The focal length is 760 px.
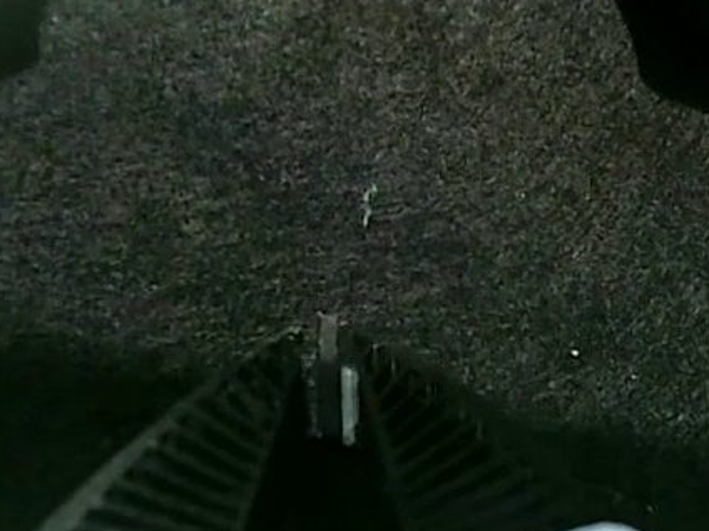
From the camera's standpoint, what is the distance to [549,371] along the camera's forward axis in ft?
0.442

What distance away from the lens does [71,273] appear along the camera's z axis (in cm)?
12.6

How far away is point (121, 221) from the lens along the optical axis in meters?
0.126

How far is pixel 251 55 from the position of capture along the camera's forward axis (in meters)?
0.123

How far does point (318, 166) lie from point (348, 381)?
3.6 cm

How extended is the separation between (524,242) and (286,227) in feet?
0.135

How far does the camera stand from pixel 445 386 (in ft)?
0.368

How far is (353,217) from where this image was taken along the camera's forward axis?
5.05 inches

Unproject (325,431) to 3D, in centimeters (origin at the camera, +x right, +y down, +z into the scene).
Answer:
(-0.5, 2.6, 12.4)

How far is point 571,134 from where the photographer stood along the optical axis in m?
0.129

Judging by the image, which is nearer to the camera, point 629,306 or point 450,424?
point 450,424

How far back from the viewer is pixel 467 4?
0.124 metres

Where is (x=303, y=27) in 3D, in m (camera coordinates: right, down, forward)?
(-0.008, -0.039, 0.123)

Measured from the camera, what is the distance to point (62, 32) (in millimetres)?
120

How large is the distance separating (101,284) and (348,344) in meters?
0.042

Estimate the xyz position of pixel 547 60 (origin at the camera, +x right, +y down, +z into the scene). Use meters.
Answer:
(0.033, -0.035, 0.127)

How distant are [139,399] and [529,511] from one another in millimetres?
71

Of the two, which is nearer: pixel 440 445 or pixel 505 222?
pixel 440 445

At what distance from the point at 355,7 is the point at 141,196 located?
0.154ft

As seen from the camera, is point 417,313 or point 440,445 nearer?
point 440,445

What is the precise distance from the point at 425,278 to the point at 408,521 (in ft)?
0.171
